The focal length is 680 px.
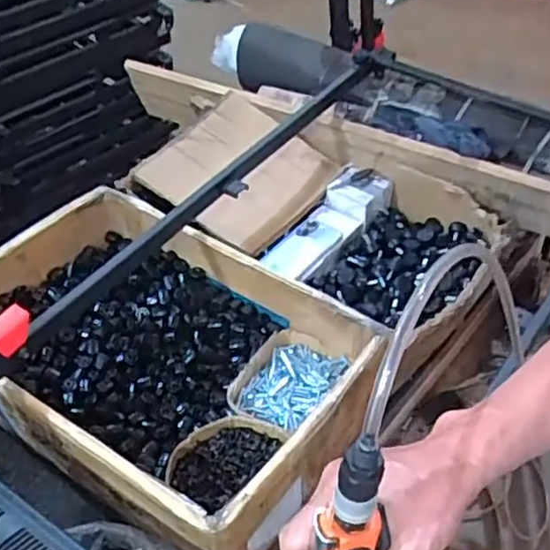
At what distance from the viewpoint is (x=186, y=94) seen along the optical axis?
53.37 inches

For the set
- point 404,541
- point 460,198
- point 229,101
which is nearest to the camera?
point 404,541

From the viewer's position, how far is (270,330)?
97.4 cm

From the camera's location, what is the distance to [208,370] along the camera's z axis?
0.970 m

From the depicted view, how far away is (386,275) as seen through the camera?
106.1cm

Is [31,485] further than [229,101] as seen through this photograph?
No

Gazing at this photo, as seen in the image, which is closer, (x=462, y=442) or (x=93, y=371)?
(x=462, y=442)

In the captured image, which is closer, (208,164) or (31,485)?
(31,485)

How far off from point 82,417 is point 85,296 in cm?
16.4

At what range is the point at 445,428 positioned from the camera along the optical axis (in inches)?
18.48

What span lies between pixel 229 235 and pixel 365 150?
279mm

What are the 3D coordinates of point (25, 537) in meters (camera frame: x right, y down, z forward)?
(-0.224, 0.235, 0.597)

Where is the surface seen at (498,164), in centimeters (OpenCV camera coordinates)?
(34.5, -16.9, 106.7)

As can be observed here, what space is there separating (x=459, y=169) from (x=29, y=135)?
3.526 feet

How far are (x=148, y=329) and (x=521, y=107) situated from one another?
688mm

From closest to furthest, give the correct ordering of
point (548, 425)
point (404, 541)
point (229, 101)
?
point (404, 541), point (548, 425), point (229, 101)

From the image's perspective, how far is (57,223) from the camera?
3.437 feet

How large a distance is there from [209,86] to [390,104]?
0.339 m

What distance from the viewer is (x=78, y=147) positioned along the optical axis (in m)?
1.842

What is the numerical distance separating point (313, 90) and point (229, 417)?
70.8cm

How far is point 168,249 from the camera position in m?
1.045

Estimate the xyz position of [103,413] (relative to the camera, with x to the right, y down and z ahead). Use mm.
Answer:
(-224, 181, 883)

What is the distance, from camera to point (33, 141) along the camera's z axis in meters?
1.700
